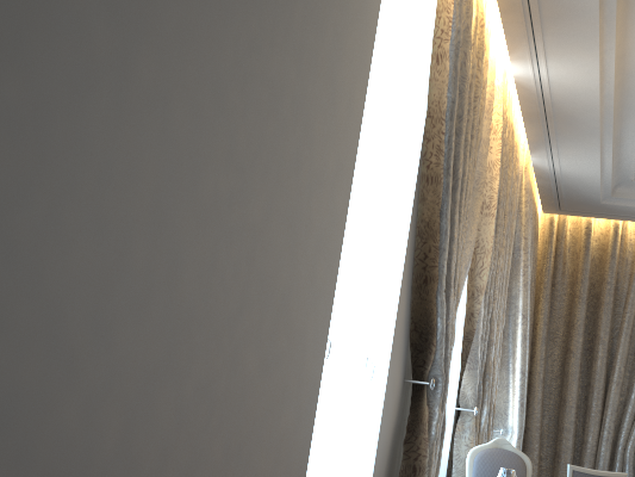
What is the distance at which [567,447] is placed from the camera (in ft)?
38.1

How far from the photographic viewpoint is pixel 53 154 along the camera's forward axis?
2396 mm

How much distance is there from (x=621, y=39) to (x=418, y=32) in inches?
83.5

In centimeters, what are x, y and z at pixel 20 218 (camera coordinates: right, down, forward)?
(-63, -4, 230)

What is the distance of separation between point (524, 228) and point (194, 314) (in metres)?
7.82

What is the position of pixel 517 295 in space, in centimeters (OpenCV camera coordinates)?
(205, 58, 1067)

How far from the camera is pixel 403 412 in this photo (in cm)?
654

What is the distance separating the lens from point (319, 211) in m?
4.39

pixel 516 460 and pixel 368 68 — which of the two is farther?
pixel 516 460

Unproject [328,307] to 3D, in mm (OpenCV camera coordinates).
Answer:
(49, 303, 4658)

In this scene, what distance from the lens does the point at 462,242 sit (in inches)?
270

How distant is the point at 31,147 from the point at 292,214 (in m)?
1.81

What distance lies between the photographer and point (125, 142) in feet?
8.91

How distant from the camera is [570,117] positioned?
29.7 ft

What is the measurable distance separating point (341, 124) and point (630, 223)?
855cm

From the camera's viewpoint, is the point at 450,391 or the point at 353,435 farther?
the point at 450,391

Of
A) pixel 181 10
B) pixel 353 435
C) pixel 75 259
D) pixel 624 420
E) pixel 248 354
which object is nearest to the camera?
pixel 75 259

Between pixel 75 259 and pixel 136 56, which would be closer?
pixel 75 259

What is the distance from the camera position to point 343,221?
4760 millimetres

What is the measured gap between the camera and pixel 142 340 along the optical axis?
2.91 m

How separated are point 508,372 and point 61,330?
8.82 m

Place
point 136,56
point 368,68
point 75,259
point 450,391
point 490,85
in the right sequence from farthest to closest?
point 450,391, point 490,85, point 368,68, point 136,56, point 75,259

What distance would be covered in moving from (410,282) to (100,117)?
3.95m
